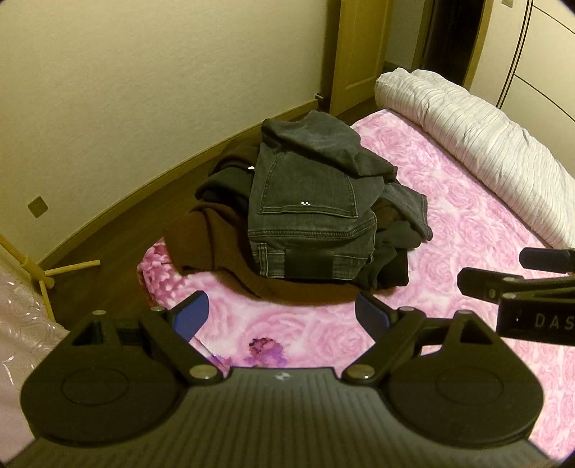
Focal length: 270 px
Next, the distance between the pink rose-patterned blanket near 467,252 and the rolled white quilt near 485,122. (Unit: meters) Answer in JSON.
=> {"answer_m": 0.596}
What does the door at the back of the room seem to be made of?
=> The door seems to be made of wood.
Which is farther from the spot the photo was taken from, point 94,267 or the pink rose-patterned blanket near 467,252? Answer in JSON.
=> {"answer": "point 94,267"}
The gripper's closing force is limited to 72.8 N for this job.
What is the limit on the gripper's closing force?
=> The gripper's closing force is limited to 72.8 N.
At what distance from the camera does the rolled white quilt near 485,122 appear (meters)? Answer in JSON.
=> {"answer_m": 0.748}
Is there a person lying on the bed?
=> No, nobody is lying on the bed.
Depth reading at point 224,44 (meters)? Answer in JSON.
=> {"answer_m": 1.118}
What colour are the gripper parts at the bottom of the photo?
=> Black
